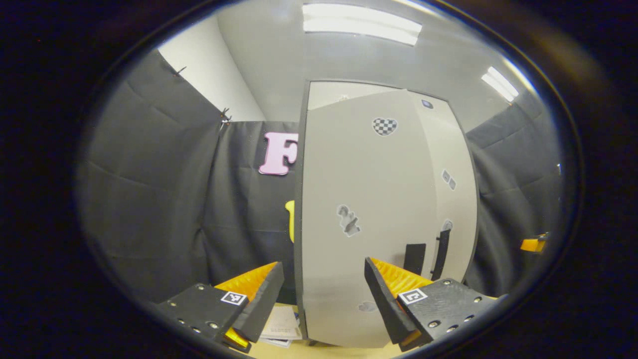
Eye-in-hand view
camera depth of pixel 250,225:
30.1 inches
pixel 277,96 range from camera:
82.1 inches
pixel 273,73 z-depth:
62.1 inches
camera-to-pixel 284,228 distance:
31.0 inches
